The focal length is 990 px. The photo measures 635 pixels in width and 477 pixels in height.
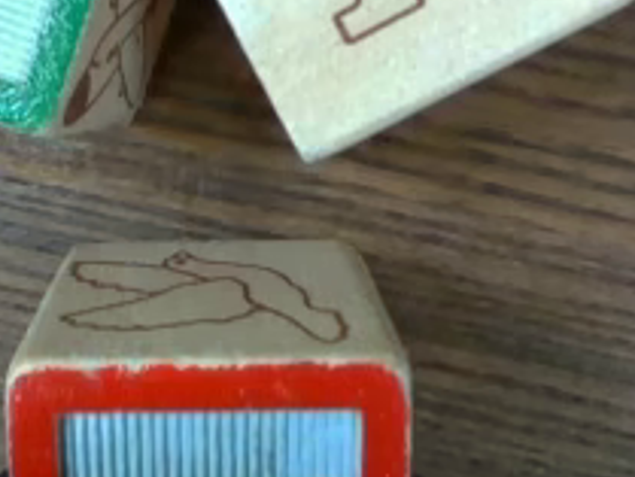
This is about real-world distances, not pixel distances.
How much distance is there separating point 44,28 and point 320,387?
0.127 ft

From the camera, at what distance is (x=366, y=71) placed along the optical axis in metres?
0.082

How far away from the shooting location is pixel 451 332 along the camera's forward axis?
11.5 cm

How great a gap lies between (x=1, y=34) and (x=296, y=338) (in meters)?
0.037

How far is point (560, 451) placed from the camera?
11.6 cm

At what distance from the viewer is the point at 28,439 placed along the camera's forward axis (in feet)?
0.240

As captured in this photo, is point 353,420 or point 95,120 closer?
point 353,420

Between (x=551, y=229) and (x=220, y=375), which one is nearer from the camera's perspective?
(x=220, y=375)

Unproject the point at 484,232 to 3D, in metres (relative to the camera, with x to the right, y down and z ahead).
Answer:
(0.018, -0.001, 0.113)

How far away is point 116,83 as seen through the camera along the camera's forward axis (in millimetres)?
98

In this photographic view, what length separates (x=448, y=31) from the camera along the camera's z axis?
8.1 cm

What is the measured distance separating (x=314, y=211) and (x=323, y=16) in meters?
0.036

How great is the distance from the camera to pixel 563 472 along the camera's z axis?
117mm

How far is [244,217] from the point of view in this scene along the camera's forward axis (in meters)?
0.115

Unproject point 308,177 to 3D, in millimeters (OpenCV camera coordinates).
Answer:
(-1, -7, 113)

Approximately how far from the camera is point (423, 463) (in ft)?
0.386

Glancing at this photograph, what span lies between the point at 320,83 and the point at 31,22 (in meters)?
0.026

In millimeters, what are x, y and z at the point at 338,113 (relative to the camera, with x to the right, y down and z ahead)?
(2, -10, 82)

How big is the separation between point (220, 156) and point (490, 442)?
0.045 m

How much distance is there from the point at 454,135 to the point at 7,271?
0.055 m

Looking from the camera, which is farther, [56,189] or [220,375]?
[56,189]
